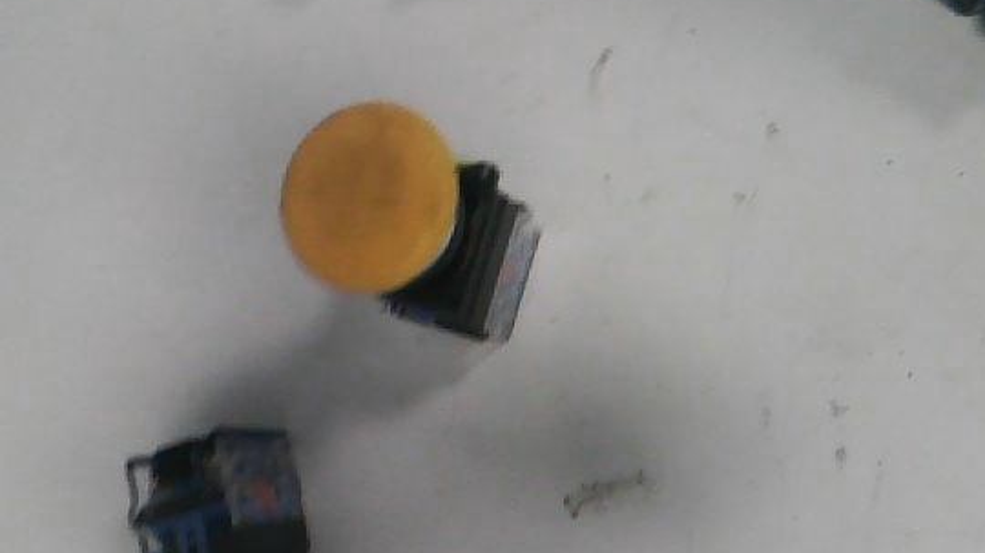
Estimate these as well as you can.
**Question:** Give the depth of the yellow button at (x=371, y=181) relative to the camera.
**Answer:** approx. 18.0 centimeters

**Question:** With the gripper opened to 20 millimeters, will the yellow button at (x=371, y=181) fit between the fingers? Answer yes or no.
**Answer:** no

